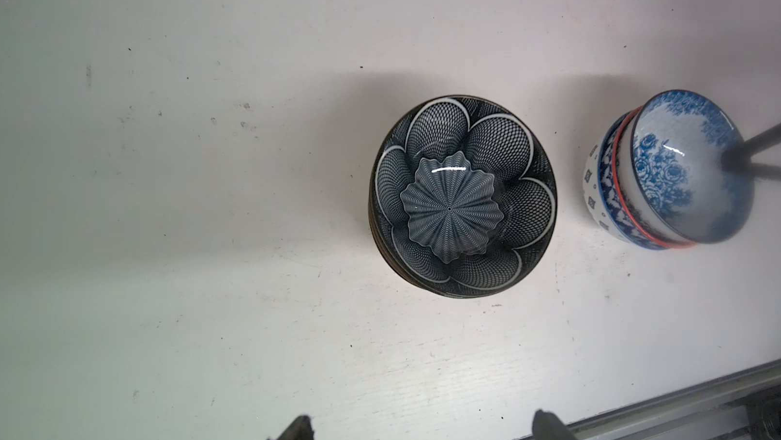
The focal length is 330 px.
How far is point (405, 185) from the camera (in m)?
0.22
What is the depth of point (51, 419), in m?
0.23
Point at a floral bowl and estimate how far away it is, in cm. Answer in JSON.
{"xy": [461, 184], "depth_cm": 23.7}
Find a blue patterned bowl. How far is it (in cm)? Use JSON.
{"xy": [700, 198], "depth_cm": 28.3}
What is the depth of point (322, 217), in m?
0.27
